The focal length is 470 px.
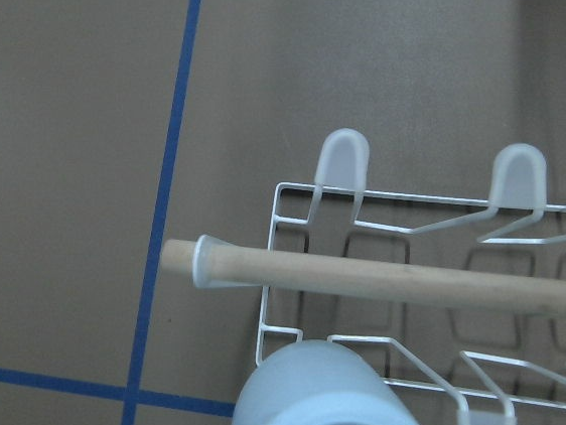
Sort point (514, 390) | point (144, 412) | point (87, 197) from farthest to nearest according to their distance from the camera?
1. point (87, 197)
2. point (144, 412)
3. point (514, 390)

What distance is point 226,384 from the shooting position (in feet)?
1.094

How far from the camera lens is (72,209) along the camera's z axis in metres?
0.372

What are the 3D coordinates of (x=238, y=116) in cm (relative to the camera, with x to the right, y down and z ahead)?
(-3.5, -7.5, 36.6)

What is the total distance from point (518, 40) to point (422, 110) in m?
0.089

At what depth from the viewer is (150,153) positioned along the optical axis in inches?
14.61

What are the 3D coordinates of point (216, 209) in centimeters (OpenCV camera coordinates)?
(-5.1, -0.2, 35.6)

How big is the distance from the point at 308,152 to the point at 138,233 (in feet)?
0.475

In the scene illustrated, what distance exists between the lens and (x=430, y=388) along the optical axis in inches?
12.26

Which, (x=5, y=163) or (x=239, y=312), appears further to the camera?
(x=5, y=163)

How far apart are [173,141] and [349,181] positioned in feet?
0.719

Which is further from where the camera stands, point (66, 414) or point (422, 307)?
point (66, 414)

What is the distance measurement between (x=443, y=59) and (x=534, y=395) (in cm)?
24.7

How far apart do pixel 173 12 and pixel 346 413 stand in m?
0.357

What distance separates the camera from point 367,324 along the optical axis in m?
0.326

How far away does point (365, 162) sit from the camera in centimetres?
18.7

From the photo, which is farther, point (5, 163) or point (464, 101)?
point (5, 163)

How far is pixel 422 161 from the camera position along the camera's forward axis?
0.341m

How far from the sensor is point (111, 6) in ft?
1.306

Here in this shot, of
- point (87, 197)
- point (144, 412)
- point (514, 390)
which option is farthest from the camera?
point (87, 197)

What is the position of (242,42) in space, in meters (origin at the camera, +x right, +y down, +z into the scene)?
(-0.033, -0.136, 0.376)

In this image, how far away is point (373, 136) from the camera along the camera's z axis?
1.145 ft

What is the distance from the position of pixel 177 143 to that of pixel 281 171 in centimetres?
8.6
